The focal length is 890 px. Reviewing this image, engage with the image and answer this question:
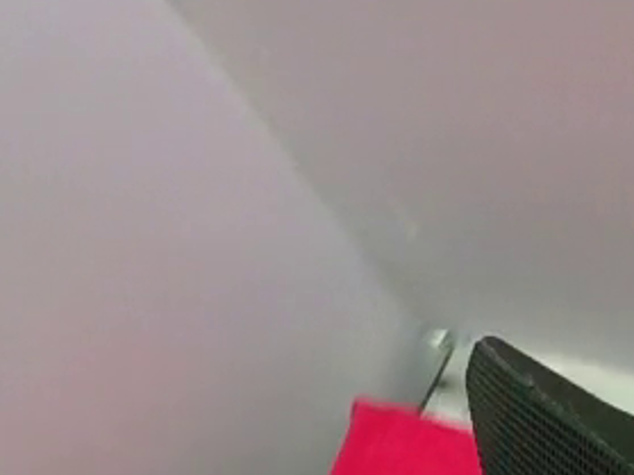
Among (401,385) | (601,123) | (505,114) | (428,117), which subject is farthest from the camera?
(401,385)

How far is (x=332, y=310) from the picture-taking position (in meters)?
0.469

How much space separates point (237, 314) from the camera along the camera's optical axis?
41.5 centimetres

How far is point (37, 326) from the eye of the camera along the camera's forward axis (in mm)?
332

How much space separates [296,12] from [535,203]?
4.75 inches

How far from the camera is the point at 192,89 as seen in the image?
1.222 feet

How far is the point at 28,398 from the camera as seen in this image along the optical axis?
0.334 m

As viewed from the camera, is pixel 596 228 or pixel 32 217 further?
pixel 596 228

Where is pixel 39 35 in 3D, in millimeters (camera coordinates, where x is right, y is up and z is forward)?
(-100, 73, 314)

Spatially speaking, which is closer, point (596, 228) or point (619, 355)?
point (596, 228)

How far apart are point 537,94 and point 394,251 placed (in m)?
0.179

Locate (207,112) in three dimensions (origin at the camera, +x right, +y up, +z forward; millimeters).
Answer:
(-47, 54, 381)

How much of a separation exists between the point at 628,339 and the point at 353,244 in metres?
0.142

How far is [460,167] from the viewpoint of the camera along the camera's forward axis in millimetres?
362

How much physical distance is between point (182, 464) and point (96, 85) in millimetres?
177

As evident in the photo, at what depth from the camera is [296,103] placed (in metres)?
0.379

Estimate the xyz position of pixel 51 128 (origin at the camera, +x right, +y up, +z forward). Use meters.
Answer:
(-0.099, 0.040, 0.324)

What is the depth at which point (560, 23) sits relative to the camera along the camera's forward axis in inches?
10.40

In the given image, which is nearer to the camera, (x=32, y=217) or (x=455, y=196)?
(x=32, y=217)

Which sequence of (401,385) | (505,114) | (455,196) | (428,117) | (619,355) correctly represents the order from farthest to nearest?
(401,385)
(619,355)
(455,196)
(428,117)
(505,114)

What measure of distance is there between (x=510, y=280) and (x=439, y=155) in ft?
0.316

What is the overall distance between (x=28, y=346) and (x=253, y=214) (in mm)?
126

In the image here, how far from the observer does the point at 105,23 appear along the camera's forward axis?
1.097ft
